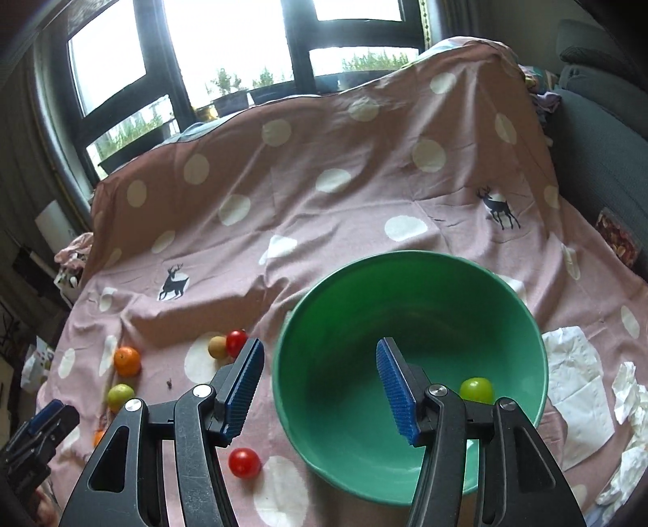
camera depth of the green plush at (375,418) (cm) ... not in this picture
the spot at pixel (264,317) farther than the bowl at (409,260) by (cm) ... 4.1
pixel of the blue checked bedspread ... blue checked bedspread not visible
